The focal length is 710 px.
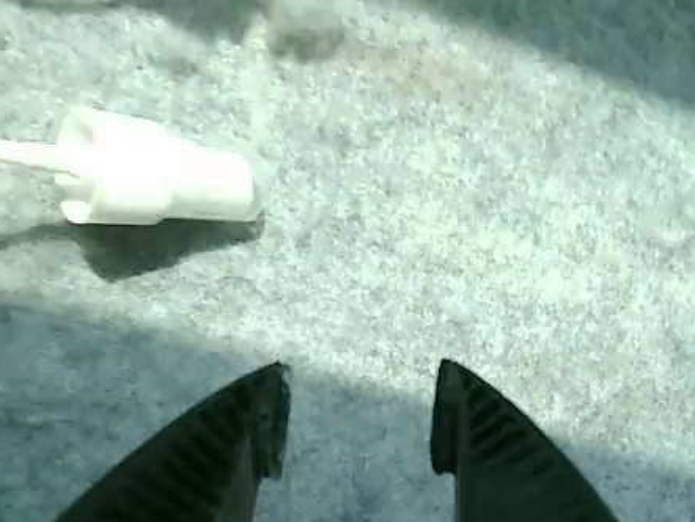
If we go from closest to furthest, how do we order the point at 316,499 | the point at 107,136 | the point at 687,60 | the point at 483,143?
the point at 107,136 < the point at 316,499 < the point at 483,143 < the point at 687,60

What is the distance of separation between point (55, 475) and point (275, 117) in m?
0.10

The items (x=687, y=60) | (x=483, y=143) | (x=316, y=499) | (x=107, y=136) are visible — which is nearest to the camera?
(x=107, y=136)

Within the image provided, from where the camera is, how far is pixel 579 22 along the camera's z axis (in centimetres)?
20.9

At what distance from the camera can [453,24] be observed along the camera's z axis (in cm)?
19.7

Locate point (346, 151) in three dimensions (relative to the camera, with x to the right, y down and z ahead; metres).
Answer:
(0.000, -0.029, 0.185)

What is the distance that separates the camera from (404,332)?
0.19 metres

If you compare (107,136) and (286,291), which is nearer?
(107,136)

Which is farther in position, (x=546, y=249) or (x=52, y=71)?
(x=546, y=249)

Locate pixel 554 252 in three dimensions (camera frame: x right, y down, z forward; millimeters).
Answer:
(59, -2, 201)

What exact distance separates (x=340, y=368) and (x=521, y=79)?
0.10m

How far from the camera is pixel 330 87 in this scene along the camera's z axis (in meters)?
0.18

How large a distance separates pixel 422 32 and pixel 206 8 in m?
0.06

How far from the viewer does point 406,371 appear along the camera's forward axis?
7.32 inches

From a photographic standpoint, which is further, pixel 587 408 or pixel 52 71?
pixel 587 408

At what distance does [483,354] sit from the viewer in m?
0.19

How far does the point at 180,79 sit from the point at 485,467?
4.71 inches

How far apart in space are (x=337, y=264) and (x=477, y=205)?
4.4 centimetres

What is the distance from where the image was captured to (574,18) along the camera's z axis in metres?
0.21

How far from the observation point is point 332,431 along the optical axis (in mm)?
179

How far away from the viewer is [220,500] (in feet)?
0.31

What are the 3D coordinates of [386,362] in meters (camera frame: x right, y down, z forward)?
(0.010, 0.026, 0.184)
